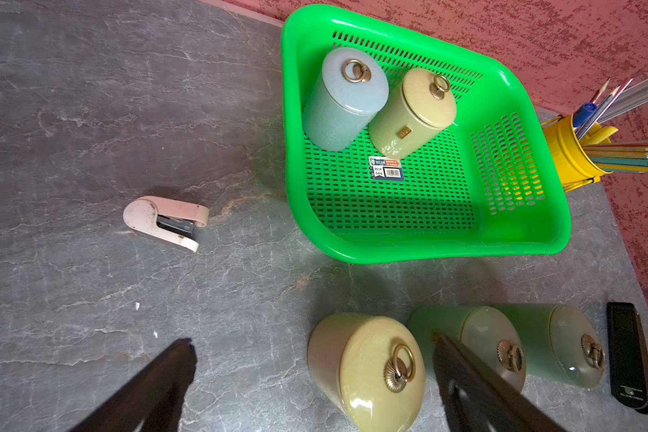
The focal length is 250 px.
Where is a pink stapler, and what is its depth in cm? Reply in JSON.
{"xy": [165, 221], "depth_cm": 23.4}
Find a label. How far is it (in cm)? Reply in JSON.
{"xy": [385, 167], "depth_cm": 36.5}
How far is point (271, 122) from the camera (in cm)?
32.7
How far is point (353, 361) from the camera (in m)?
0.19
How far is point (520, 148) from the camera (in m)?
0.37
